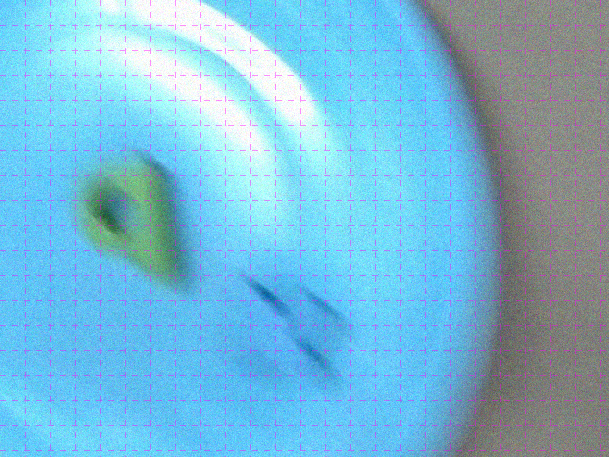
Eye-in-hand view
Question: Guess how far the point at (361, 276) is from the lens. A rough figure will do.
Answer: The camera is 201 mm from the point at (361, 276).

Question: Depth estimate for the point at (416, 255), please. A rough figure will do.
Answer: I'd say 194 mm.

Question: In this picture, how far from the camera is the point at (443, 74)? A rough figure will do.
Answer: 178 mm from the camera.

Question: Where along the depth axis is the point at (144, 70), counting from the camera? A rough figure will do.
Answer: Depth: 211 mm.

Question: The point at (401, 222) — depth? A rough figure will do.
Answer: Estimated at 195 mm.

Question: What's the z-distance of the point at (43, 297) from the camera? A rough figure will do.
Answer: The camera is 222 mm from the point at (43, 297).

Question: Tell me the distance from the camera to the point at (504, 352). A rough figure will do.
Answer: Somewhere near 203 mm.

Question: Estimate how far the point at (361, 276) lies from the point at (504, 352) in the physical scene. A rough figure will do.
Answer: They're about 40 mm apart.

